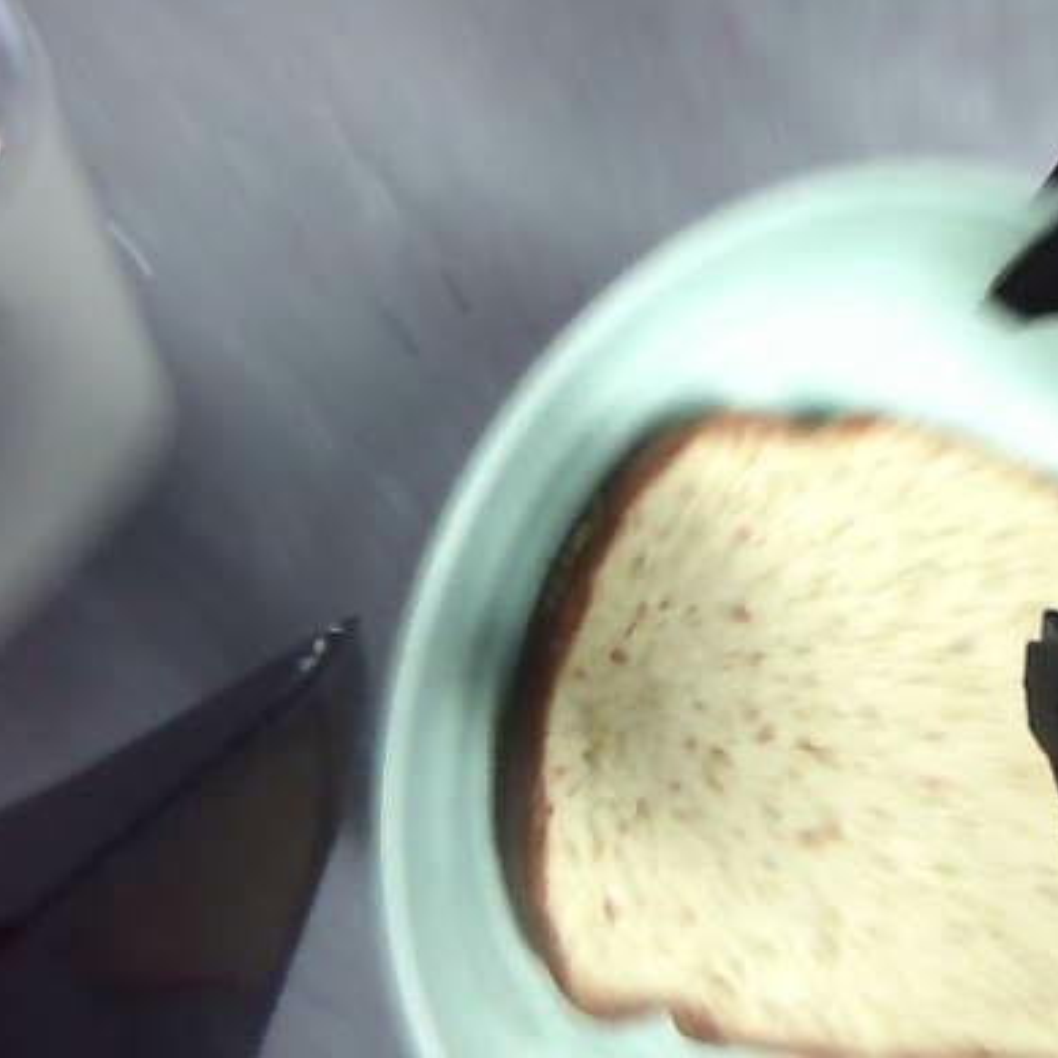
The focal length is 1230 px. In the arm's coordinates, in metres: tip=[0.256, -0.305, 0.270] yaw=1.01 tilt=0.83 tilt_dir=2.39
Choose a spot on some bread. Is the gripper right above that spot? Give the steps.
Bread: pixel (871, 735)
Going straight down, the gripper lands at: (592, 827)
Error right in the image ~ 0.047 m
Error up in the image ~ 0.015 m
Image right, in the arm's axes = (cos(yaw), sin(yaw)) = (cos(1.01), sin(1.01)) = (0.532, 0.847)
Image up, in the arm's axes = (-sin(yaw), cos(yaw)) = (-0.847, 0.532)
Move = error right * image right + error up * image up = 0.047 * (0.532, 0.847) + 0.015 * (-0.847, 0.532) = (0.012, 0.048) m
New position = tip + move = (0.256, -0.305) + (0.012, 0.048) = (0.268, -0.257) m
Length of the move = sqrt(0.012**2 + 0.048**2) = 0.049 m
Lined up (within 0.02 m)? 0.049 >= 0.02, so no
